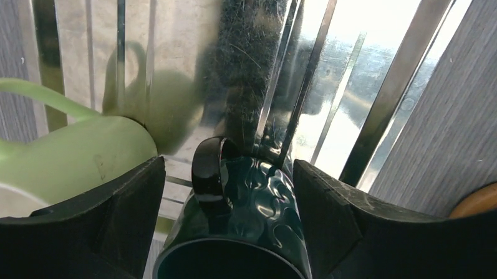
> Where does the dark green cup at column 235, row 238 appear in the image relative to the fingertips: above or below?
below
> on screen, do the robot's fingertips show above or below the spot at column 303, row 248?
above
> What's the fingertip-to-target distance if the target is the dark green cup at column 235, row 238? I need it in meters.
about 0.040 m
